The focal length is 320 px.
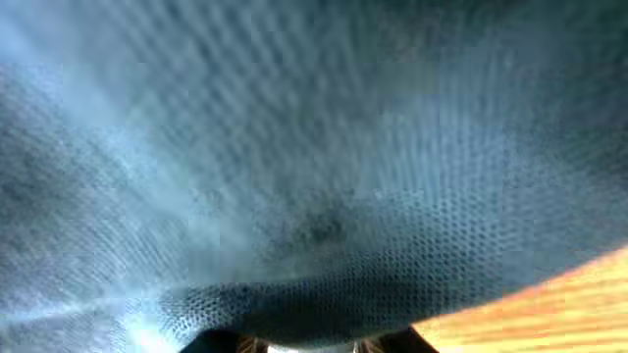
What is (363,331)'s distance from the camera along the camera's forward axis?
0.230ft

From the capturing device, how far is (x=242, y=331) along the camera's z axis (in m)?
0.064

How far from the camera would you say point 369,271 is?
0.077m

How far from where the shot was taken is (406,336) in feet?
0.196

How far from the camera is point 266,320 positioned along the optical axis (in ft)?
0.233

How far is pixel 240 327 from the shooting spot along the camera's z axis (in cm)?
6.5
